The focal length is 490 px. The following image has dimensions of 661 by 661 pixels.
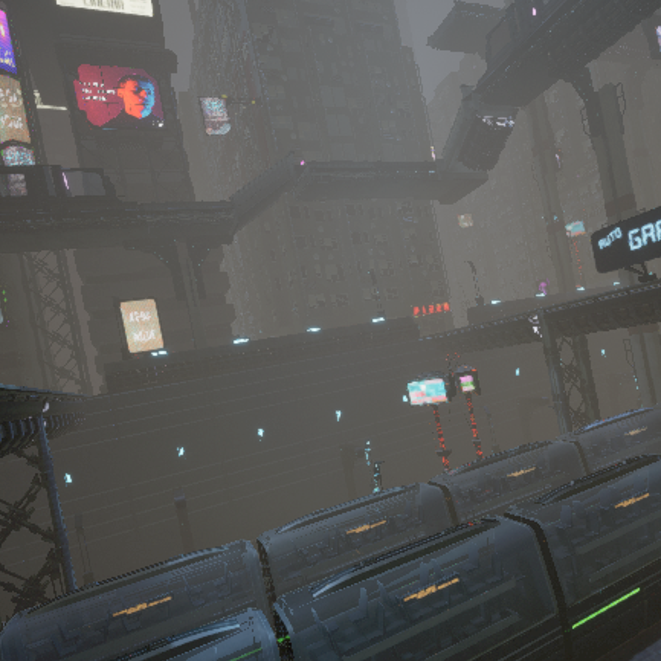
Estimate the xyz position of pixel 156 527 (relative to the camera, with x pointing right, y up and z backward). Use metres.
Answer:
(-11.31, -13.12, -32.93)

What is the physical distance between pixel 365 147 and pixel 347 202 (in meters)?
7.93

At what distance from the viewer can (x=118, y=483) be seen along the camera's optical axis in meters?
32.8

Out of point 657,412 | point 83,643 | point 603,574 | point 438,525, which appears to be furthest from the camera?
point 657,412

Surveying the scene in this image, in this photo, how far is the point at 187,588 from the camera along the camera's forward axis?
17700 millimetres

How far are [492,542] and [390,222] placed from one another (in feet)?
131

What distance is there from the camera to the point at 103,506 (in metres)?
32.4

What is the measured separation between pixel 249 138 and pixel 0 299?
3035 cm

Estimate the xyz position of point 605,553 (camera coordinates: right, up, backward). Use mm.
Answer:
(11012, -8925, -17879)

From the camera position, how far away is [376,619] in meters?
13.0

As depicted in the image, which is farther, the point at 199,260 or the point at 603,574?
the point at 199,260

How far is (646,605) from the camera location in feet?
49.4

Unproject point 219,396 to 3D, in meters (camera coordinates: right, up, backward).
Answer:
(-7.66, -4.76, -35.37)

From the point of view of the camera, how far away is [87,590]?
16959 mm

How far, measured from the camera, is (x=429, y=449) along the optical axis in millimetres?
40154

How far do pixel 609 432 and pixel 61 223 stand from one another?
47.4 metres

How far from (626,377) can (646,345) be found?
14135mm

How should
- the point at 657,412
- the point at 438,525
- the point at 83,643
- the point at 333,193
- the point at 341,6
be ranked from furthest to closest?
the point at 341,6 > the point at 333,193 > the point at 657,412 > the point at 438,525 > the point at 83,643

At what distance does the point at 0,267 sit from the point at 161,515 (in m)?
24.2

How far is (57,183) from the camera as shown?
34727 millimetres

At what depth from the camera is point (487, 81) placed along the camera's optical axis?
1464 inches

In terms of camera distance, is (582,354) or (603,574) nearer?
(603,574)
